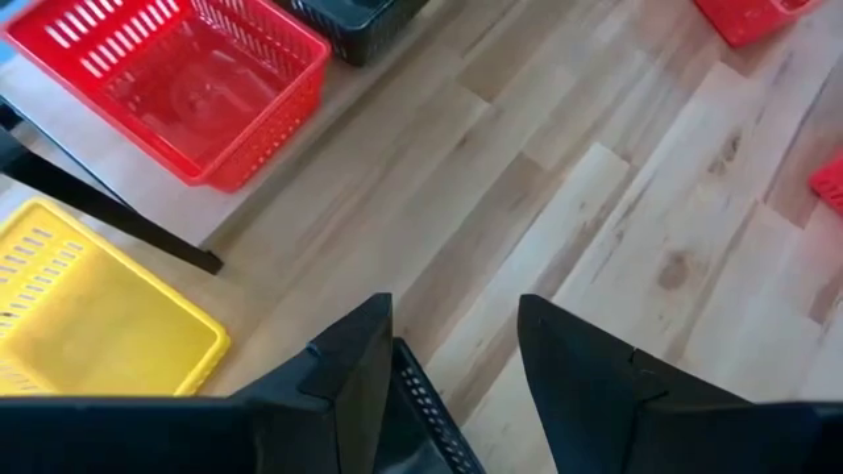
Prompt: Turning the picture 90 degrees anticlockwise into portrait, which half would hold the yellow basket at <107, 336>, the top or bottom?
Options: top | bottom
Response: bottom

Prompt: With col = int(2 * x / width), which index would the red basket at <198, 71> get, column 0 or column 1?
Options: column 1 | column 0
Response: column 0

